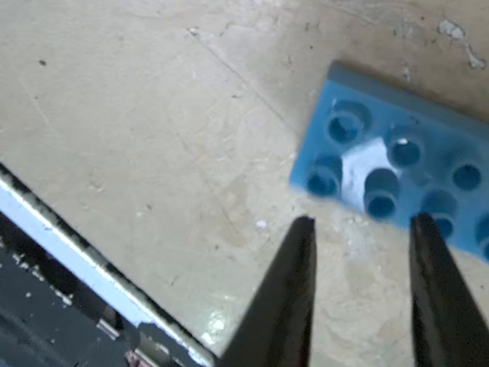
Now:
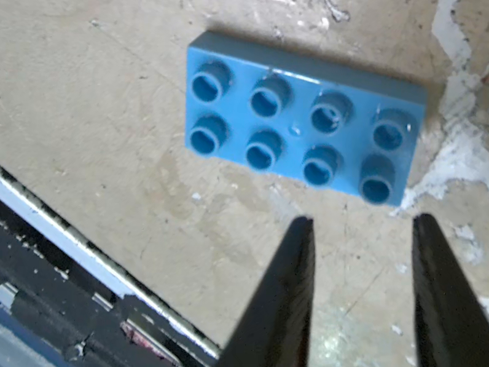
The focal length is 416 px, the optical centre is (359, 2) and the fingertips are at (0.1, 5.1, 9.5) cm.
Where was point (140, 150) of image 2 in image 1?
[207, 172]
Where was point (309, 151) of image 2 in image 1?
[431, 202]
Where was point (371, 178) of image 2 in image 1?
out of view
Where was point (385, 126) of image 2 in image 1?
out of view
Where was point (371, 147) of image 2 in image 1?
out of view
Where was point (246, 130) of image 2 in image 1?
[365, 169]
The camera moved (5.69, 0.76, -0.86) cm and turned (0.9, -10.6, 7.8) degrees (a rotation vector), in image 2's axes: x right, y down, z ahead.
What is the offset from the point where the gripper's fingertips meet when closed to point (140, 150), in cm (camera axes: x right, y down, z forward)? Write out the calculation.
In image 1: (207, 172)
Lens distortion: small
With the camera's turn undone = (207, 172) rotated by (-0.9, 10.6, -7.8) degrees = (312, 185)
Disparity in x = 312 - 140 = 172 px
Pixels from centre = 312 - 359 = -47 px
Depth = (focal length * move right - pixels from centre * move ahead) / disparity = (416 * 5.69 - (-47) * (-0.86)) / 172 = (2367.04 - 40.42) / 172 = 2326.62 / 172 = 13.5 cm
Right of the camera ≈ -7.1 cm
Down from the camera ≈ 4.5 cm
Offset = (right, down, depth) - fingertips = (-7.1, 4.5, 13.5) - (0.1, 5.1, 9.5) = (-7.2, -0.6, 4.0) cm
Is that point where the fingertips would close? no
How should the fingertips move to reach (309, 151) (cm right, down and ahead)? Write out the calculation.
In image 1: (431, 202)
Lens distortion: small
With the camera's turn undone = (431, 202) rotated by (-0.9, 10.6, -7.8) degrees = (544, 204)
Disparity in x = 544 - 309 = 235 px
Pixels from centre = 544 - 359 = 185 px
Depth = (focal length * move right - pixels from centre * move ahead) / disparity = (416 * 5.69 - 185 * (-0.86)) / 235 = (2367.04 - (-159.1)) / 235 = 2526.14 / 235 = 10.7 cm
Right of the camera ≈ -1.3 cm
Down from the camera ≈ 3.6 cm
Offset = (right, down, depth) - fingertips = (-1.3, 3.6, 10.7) - (0.1, 5.1, 9.5) = (-1.4, -1.5, 1.2) cm
Is that point where the fingertips would close? no
